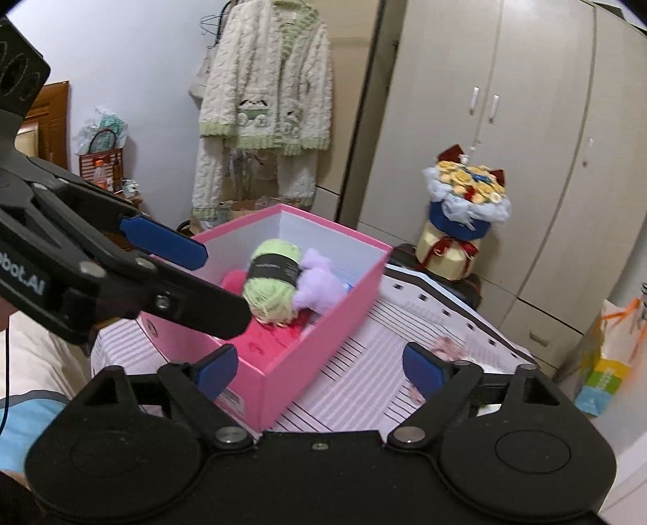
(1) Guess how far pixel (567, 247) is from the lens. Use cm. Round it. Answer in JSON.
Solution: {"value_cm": 76}
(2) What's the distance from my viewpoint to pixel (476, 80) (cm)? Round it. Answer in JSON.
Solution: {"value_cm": 74}
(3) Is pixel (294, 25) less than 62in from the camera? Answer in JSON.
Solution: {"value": true}
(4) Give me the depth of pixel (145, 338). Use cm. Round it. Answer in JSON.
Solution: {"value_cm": 35}
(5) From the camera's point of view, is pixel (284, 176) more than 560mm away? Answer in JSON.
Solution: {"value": true}
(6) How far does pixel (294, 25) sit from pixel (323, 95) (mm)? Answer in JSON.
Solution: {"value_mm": 331}
